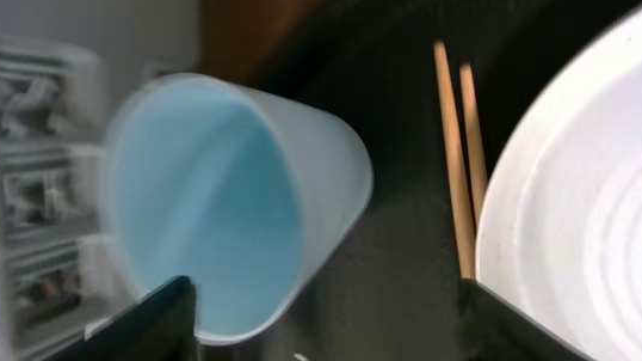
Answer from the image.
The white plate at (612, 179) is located 11.7 centimeters from the end effector's fingertips.
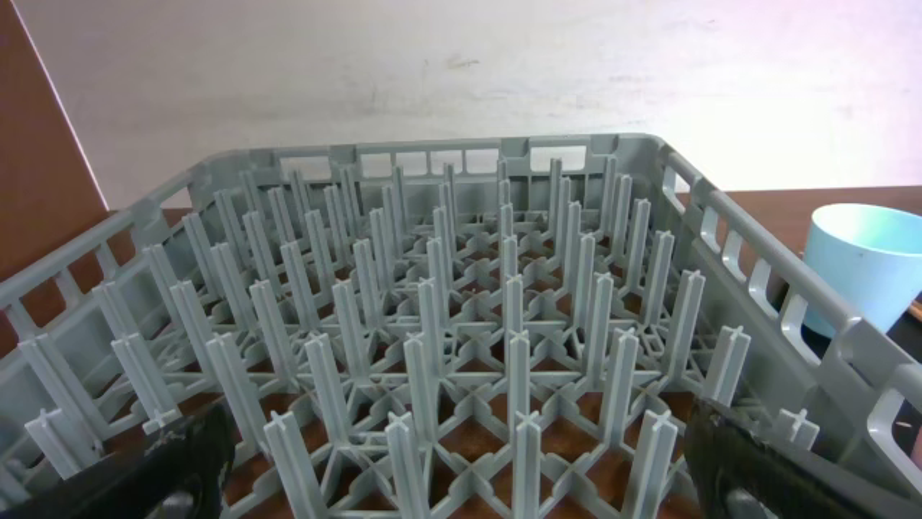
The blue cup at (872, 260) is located 34.1 centimeters from the end effector's fingertips.
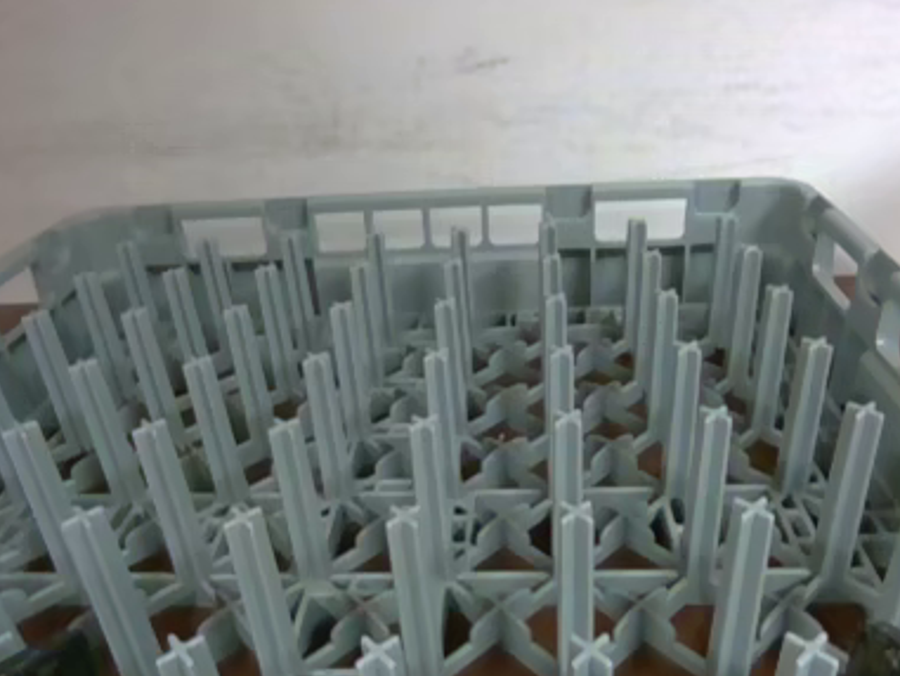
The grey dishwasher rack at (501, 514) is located 24.9 centimeters from the end effector's fingertips.
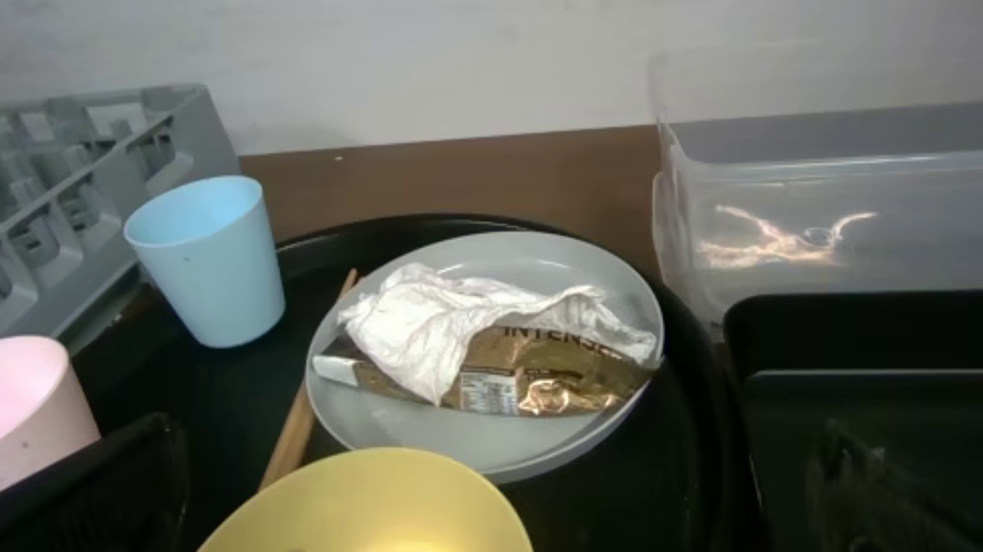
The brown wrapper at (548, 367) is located 22.1 centimeters from the end effector's fingertips.
